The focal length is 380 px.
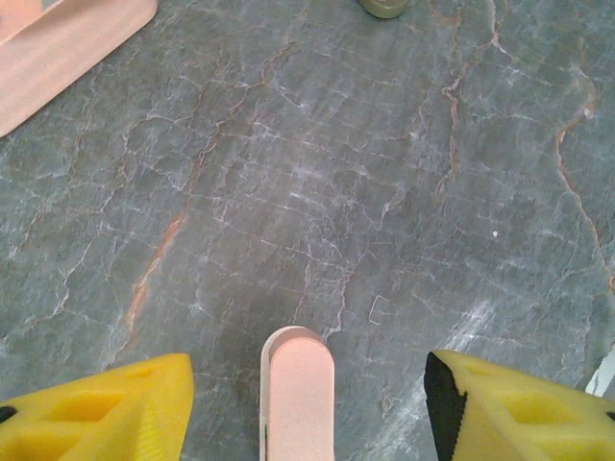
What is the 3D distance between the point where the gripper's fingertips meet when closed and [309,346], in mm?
30

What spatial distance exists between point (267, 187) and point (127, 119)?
0.08 meters

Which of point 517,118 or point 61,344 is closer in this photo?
point 61,344

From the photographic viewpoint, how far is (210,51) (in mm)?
195

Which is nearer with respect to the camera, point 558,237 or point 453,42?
point 558,237

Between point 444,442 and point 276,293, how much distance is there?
10.0 cm

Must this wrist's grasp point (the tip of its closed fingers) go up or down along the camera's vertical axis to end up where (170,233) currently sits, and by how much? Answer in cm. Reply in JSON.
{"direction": "up", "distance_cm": 3.4}

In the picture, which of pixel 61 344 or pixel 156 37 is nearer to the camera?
pixel 61 344

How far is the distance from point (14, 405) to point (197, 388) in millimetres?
96

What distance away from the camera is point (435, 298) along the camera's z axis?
0.18 metres

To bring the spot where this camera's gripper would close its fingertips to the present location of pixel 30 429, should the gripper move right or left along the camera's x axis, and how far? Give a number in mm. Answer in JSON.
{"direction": "left", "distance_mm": 45}

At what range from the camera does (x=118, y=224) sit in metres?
0.17

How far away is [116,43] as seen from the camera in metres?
0.18

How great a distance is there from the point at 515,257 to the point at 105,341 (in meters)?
0.19

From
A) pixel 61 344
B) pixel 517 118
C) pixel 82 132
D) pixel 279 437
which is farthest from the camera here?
pixel 517 118

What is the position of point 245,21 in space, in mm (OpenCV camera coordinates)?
(-31, -113, 202)

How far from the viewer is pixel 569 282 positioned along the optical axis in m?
0.18

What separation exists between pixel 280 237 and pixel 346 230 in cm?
3.2

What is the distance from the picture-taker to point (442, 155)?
195 mm

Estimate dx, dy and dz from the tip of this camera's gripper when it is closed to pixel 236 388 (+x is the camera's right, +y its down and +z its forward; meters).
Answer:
(-0.029, 0.031, 0.065)

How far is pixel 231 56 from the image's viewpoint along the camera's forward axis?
0.642 ft

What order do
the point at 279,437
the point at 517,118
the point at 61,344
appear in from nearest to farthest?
the point at 279,437 → the point at 61,344 → the point at 517,118

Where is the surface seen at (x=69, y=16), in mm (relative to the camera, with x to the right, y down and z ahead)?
(-94, -87, 151)

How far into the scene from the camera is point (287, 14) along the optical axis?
0.21 metres

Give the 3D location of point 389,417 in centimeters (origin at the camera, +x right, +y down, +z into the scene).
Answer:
(3.7, 8.0, 16.2)

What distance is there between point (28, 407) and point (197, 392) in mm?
97

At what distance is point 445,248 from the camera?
0.18 metres
